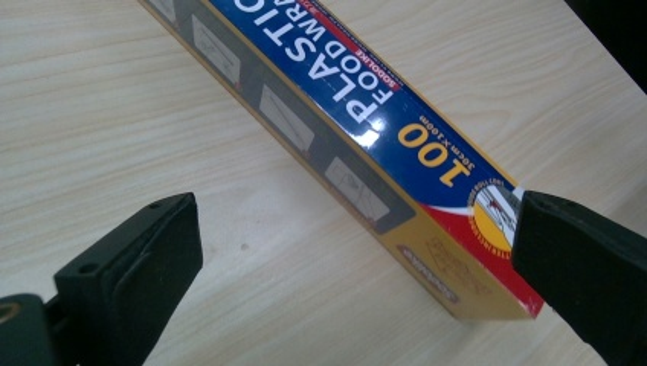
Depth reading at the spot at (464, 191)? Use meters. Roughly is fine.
~0.15 meters.
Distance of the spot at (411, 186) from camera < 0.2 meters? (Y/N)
Y.
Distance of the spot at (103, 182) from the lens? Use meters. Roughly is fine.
~0.16 meters.
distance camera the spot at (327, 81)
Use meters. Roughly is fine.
~0.15 meters.
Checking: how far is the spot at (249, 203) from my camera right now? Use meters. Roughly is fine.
~0.17 meters.
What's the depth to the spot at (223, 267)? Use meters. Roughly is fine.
~0.16 meters.
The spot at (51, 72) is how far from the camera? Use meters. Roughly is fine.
~0.17 meters.
